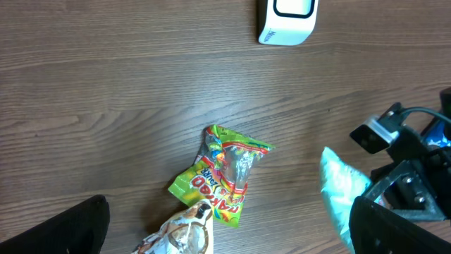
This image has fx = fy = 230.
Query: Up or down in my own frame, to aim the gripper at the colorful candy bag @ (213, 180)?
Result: Move down.
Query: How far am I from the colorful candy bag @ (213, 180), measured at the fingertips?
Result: About 278 mm straight-line.
